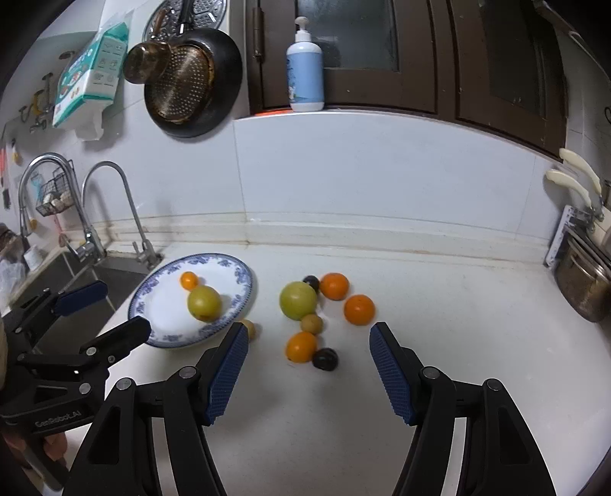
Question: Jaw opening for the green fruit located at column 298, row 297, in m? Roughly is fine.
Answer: Around 0.05 metres

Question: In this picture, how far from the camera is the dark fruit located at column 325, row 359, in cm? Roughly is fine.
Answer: Around 23 centimetres

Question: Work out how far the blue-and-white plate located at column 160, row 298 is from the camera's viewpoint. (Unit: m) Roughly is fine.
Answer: Around 0.34 metres

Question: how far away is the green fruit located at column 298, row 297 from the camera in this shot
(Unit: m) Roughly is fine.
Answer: Around 0.29 metres

